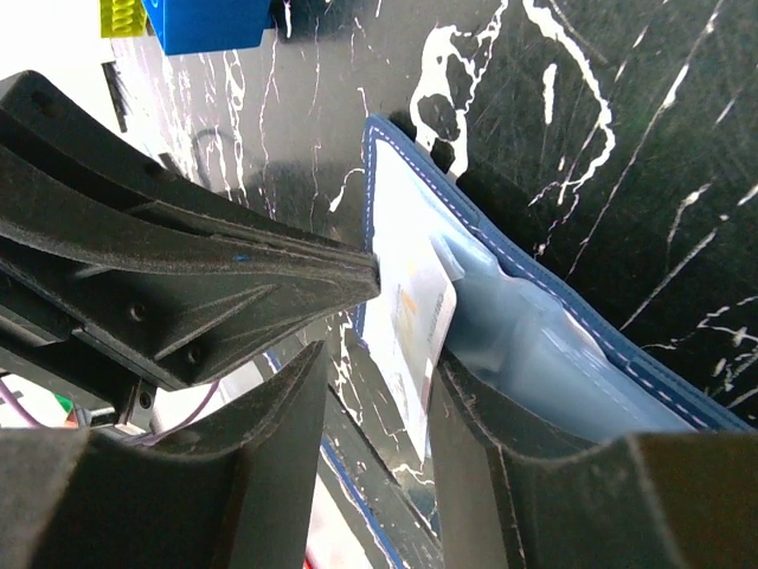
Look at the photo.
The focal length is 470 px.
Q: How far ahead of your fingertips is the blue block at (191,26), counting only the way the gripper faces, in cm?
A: Something like 10 centimetres.
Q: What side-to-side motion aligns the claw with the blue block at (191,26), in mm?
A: Close to 66 millimetres to the left.
